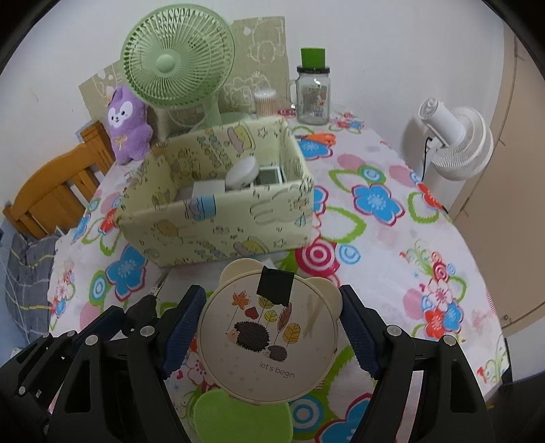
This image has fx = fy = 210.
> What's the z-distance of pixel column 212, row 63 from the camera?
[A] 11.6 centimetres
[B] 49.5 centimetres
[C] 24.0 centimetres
[C] 24.0 centimetres
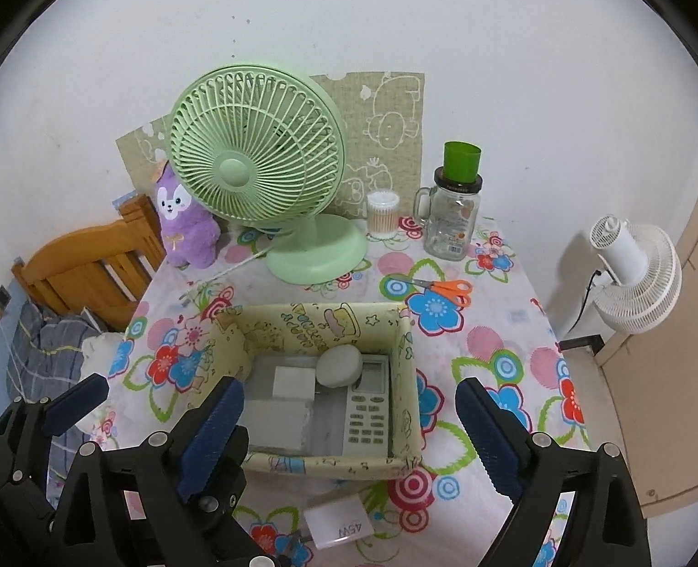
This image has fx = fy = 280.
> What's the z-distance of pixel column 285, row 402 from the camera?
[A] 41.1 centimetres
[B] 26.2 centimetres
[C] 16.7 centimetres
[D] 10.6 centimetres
[B] 26.2 centimetres
